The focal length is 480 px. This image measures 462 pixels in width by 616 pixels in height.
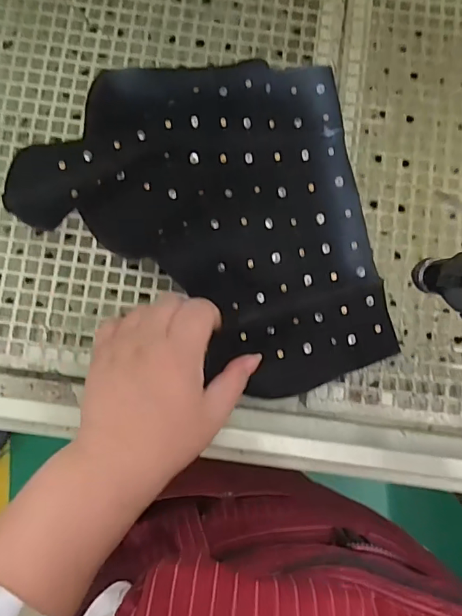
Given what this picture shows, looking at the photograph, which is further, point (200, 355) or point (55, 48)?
point (55, 48)

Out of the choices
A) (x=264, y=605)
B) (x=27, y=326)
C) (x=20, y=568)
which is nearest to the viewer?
(x=264, y=605)

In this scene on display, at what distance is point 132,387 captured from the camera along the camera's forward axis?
27.8 cm

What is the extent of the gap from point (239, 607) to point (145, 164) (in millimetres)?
320

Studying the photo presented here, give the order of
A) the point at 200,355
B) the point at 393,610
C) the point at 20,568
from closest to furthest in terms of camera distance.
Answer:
1. the point at 393,610
2. the point at 20,568
3. the point at 200,355

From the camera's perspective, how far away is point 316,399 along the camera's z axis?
38.1 cm

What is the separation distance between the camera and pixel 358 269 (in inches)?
15.34

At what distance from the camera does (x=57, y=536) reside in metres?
0.244

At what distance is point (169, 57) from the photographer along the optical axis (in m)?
0.407

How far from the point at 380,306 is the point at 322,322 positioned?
0.051m

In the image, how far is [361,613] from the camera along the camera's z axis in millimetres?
189

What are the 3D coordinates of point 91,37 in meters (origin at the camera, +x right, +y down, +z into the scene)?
(-0.120, -0.232, 0.406)

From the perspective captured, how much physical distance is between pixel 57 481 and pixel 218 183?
9.84 inches

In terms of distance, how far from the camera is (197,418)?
0.287m

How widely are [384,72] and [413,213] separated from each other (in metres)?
0.128

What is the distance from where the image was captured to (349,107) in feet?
1.341

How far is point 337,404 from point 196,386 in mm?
144

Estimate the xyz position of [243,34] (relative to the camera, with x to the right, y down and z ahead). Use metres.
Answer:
(0.010, -0.238, 0.412)

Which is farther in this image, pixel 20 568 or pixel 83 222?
pixel 83 222

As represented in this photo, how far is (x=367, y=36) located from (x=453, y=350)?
28.1 centimetres

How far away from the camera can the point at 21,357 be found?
0.377m

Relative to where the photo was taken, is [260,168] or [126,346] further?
[260,168]

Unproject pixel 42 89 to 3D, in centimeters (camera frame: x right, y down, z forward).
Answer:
(-15.9, -18.4, 39.9)
